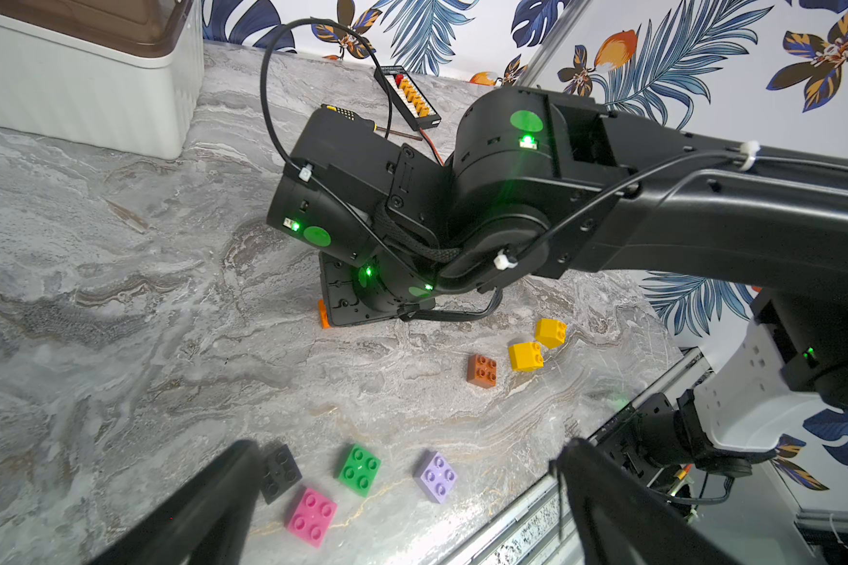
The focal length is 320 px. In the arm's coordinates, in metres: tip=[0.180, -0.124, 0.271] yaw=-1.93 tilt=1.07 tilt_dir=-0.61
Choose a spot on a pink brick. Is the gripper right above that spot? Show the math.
Pink brick: pixel (311, 516)
Going straight down, the gripper lands at: (300, 478)
Error right in the image ~ 0.014 m
Error up in the image ~ -0.027 m
Image right, in the arm's axes = (cos(yaw), sin(yaw)) = (cos(-1.93), sin(-1.93)) = (-0.352, -0.936)
Image up, in the arm's axes = (-sin(yaw), cos(yaw)) = (0.936, -0.352)
Move = error right * image right + error up * image up = 0.014 * (-0.352, -0.936) + (-0.027) * (0.936, -0.352) = (-0.030, -0.004) m
Goal = tip + move = (0.180, -0.124) + (-0.030, -0.004) = (0.150, -0.128) m
Distance to move = sqrt((-0.030)**2 + (-0.004)**2) = 0.030 m
Lined up (within 0.02 m)? 0.030 >= 0.02, so no
